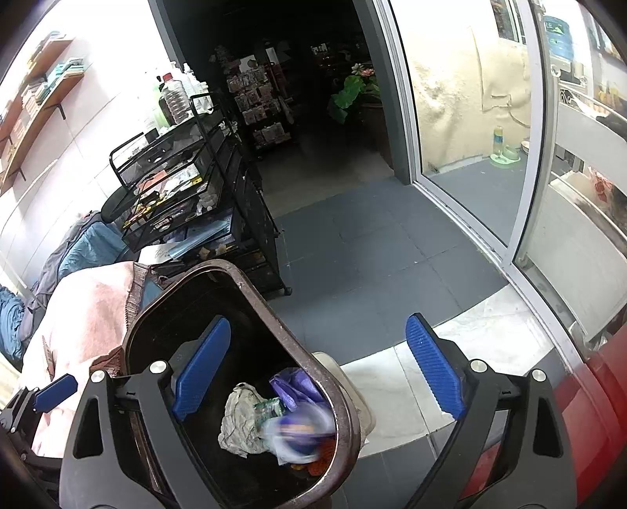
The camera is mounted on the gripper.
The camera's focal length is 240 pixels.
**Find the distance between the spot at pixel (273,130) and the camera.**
About 107.0 inches

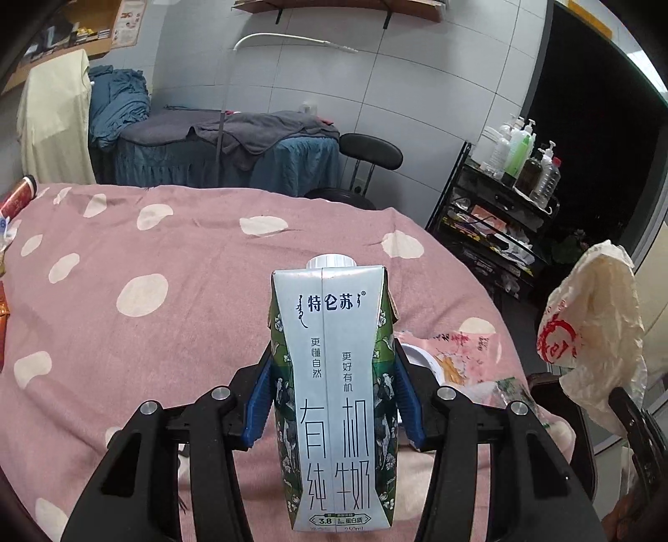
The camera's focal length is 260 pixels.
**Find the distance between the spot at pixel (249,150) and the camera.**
About 27.9 inches

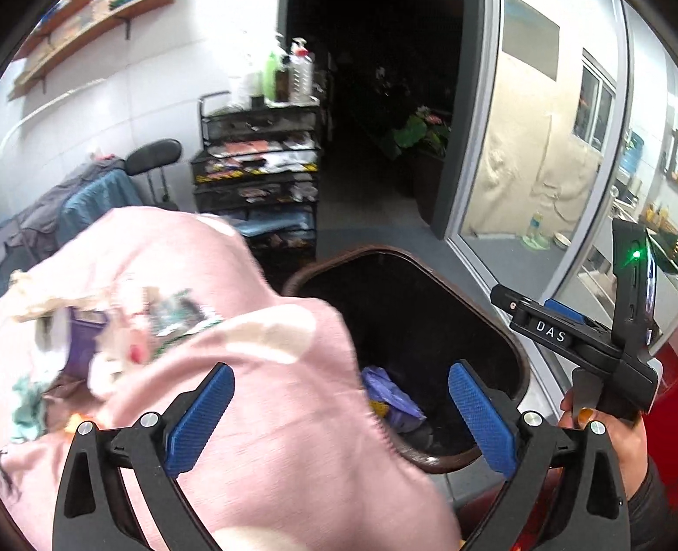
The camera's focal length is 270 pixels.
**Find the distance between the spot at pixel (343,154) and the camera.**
About 122.5 inches

